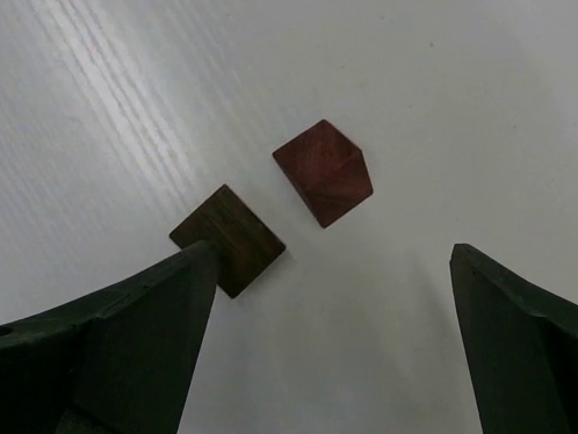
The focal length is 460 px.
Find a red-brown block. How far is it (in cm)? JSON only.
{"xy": [324, 172], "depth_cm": 19.0}
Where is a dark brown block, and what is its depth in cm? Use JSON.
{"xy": [228, 240], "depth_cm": 17.7}
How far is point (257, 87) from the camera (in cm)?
19.9
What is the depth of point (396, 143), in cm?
21.5
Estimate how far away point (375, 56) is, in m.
0.214
